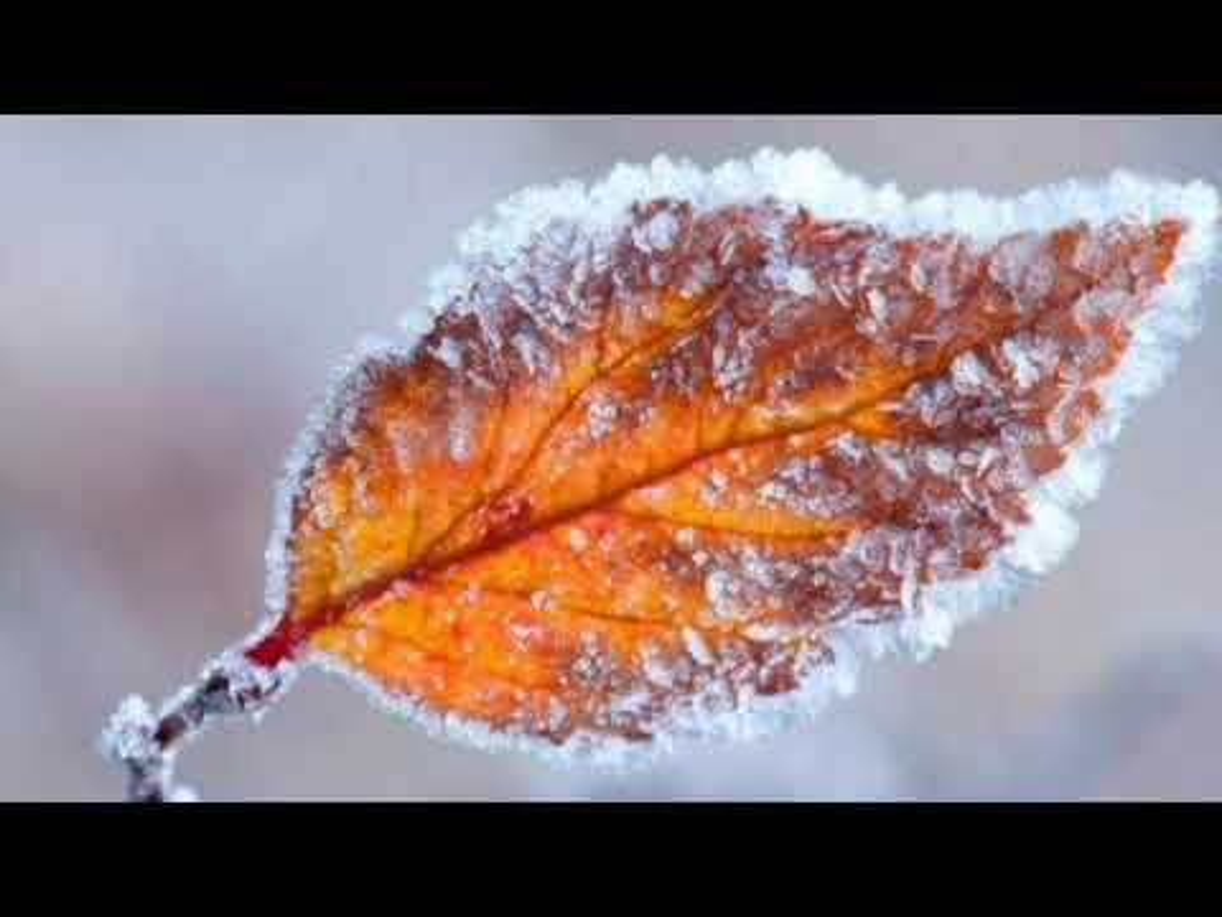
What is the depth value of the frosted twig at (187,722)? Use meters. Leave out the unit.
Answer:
0.094
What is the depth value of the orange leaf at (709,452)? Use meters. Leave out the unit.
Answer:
0.097
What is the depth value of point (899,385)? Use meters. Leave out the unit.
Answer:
0.094
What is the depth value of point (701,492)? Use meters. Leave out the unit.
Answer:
0.098
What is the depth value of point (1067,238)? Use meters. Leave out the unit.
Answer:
0.092
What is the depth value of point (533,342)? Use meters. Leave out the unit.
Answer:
0.097
